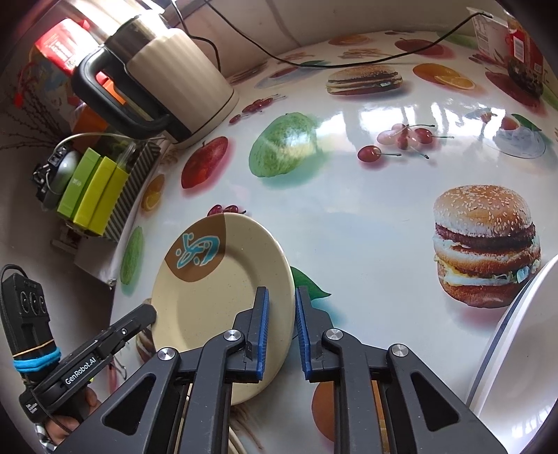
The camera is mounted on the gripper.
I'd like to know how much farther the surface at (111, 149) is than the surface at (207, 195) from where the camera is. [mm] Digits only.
165

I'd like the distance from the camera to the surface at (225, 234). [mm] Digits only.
163

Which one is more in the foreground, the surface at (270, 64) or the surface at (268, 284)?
surface at (268, 284)

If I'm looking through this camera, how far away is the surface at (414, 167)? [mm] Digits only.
127

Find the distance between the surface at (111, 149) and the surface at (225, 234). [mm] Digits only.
496

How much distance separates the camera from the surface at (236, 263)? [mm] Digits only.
154

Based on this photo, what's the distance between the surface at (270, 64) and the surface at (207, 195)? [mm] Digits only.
314

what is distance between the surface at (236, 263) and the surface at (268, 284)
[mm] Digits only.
34

